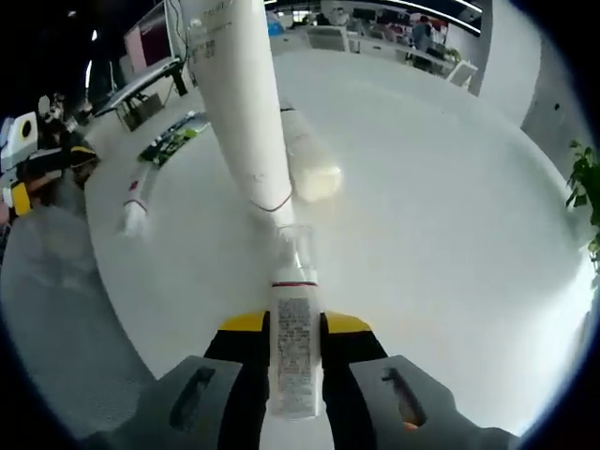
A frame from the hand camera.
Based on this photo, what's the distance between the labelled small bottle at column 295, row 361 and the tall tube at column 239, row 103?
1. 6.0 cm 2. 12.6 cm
2. 12.6 cm
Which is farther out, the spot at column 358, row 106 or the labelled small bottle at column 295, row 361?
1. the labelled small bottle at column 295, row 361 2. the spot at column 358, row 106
2. the spot at column 358, row 106
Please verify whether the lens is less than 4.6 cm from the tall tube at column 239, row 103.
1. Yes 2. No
2. No
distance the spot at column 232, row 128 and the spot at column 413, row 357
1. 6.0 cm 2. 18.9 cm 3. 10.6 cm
2. 18.9 cm
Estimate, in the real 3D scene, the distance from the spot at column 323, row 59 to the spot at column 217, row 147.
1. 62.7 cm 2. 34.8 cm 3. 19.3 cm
1. 62.7 cm
